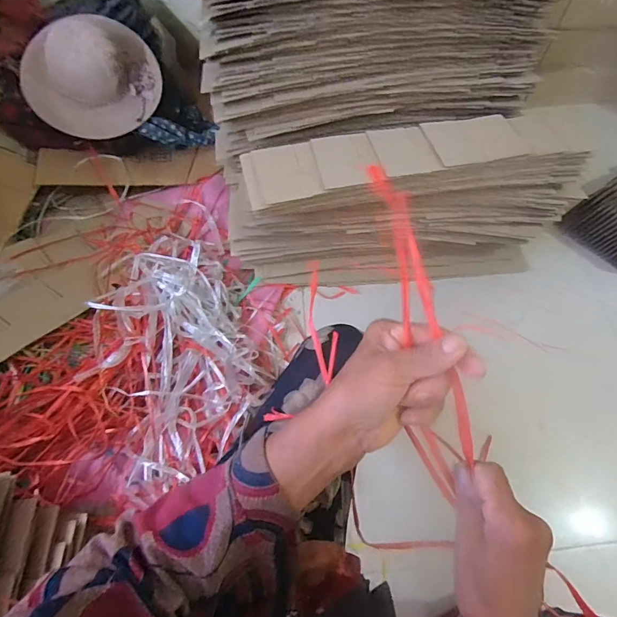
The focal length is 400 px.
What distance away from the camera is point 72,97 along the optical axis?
0.962 m

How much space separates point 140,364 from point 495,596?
0.716m

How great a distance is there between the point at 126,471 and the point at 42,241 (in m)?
0.593

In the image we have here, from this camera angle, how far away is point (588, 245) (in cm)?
104.0

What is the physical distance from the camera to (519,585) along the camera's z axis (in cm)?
25.0

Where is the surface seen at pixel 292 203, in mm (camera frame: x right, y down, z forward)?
(-28, -193, 734)

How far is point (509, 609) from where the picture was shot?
248 mm

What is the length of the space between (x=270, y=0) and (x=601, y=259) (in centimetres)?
101.5

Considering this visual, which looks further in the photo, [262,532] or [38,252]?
[38,252]

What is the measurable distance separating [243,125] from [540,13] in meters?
0.657

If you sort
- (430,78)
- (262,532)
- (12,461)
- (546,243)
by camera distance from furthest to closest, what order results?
(546,243) > (430,78) > (12,461) > (262,532)

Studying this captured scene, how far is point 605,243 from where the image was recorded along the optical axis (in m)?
1.024

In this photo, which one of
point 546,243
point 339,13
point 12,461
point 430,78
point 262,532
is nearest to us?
point 262,532

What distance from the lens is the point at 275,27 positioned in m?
0.760

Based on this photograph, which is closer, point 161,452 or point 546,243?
point 161,452

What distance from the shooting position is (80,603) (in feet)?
0.825

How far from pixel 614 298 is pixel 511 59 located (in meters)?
0.685

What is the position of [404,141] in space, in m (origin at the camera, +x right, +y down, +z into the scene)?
(0.189, -0.328, 0.772)

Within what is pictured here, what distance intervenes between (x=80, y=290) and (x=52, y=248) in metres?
0.144

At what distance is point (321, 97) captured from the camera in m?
0.859

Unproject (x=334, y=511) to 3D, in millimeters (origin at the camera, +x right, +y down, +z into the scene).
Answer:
(29, 217, 430)

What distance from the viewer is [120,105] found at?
102.4 cm

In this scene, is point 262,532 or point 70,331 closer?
point 262,532
